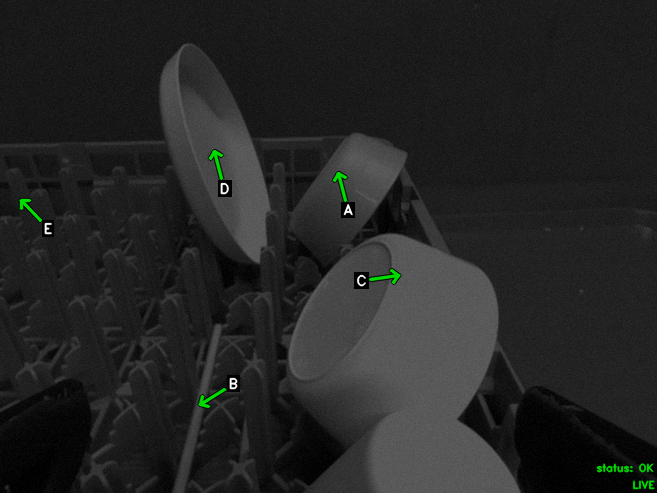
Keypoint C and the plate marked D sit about 26 cm from each other.
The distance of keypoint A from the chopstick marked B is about 18 cm.
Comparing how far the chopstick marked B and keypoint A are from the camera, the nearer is the chopstick marked B.
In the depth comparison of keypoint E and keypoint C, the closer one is keypoint C.
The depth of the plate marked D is 40 cm.
